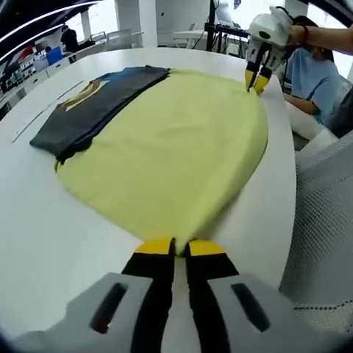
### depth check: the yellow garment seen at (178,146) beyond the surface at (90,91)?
no

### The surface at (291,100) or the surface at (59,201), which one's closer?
the surface at (59,201)

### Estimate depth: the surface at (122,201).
14.5 cm

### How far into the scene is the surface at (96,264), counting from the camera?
11.4 cm

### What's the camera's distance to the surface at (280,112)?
24.0 cm

